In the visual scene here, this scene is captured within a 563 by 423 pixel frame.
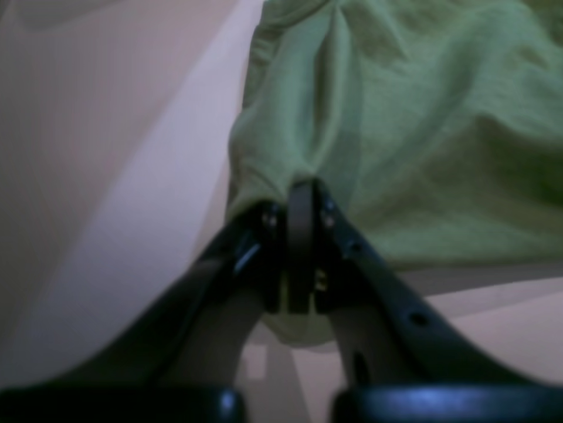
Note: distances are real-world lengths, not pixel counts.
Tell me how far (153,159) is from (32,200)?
0.115 meters

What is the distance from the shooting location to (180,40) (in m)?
0.258

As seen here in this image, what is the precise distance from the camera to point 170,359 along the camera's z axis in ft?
0.174

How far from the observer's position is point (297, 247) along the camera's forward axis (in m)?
0.099

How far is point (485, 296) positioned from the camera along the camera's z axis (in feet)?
0.475

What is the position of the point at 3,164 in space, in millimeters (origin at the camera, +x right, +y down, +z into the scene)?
(-243, -41, 286)

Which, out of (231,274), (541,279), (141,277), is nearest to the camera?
(231,274)

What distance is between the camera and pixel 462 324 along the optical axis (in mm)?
145

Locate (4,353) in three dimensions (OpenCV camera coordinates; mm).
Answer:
(-201, 103, 234)

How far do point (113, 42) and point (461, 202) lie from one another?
0.991ft

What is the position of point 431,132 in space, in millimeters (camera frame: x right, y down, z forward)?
(76, -40, 159)

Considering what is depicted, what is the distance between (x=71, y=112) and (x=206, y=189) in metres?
0.156

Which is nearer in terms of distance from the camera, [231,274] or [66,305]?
[231,274]

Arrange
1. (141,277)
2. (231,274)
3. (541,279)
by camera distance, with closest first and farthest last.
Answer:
(231,274) < (541,279) < (141,277)

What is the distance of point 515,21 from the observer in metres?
0.169

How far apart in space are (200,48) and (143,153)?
0.302 feet

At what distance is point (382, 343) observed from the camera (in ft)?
0.205

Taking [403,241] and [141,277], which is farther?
[141,277]

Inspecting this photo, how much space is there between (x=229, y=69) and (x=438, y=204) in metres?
0.174

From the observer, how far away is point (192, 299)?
0.066 m

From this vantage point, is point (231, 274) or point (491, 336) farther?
point (491, 336)

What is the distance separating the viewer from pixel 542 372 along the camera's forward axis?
135 mm

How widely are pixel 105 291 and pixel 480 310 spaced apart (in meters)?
0.226
